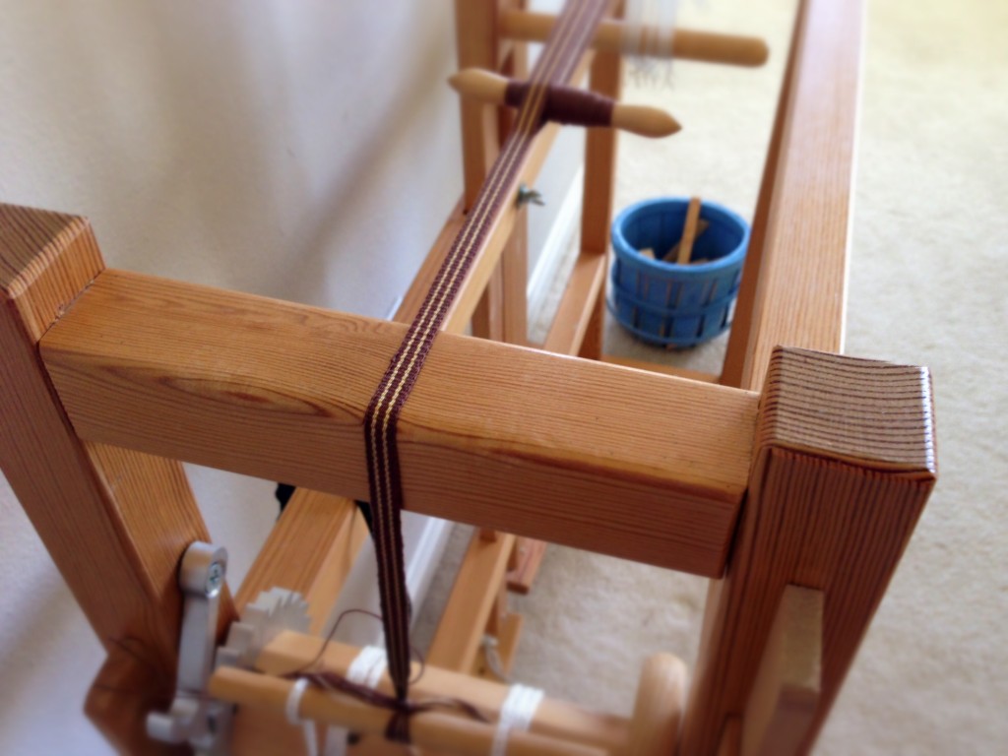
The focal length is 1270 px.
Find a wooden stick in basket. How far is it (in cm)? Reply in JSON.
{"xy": [687, 234], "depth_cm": 149.7}
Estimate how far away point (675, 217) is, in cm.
155.0
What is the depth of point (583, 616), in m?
1.37
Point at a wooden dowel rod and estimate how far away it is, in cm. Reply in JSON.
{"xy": [642, 36], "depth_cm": 104.4}
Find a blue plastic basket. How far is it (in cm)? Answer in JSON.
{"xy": [675, 284], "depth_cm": 134.0}
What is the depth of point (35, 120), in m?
0.71
